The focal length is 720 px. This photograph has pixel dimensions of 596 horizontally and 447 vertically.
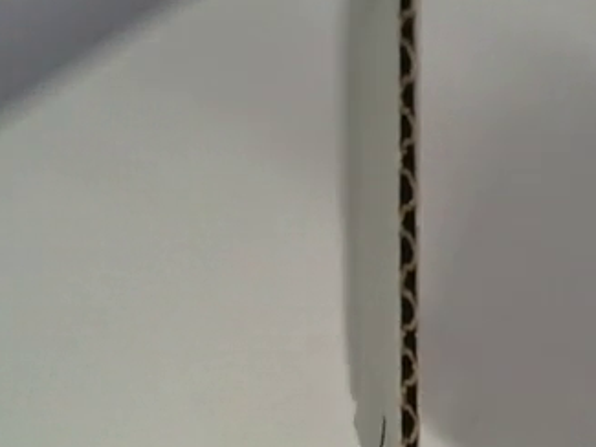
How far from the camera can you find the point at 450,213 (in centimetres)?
44.2

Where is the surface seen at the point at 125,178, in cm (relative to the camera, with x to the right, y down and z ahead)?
(-12.7, -3.2, 56.8)

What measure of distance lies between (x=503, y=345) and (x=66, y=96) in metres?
0.464

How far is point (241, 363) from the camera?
0.418 m

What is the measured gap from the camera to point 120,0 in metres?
0.738

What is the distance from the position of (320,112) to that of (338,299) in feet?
0.579

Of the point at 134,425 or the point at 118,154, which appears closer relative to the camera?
the point at 134,425

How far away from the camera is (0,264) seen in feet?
1.786

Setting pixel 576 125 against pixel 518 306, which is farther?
pixel 576 125

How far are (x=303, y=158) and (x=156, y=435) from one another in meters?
0.218

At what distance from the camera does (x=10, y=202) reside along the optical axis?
23.32 inches

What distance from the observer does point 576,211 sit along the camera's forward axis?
1.352ft

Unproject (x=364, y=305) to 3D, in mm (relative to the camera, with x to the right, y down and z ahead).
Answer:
(39, 48, 417)

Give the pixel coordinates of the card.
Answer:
[408,233]

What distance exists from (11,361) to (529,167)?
35.3cm

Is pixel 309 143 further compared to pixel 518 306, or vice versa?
pixel 309 143

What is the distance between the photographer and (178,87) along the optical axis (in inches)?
24.72

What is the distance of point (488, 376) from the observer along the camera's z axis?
14.18 inches
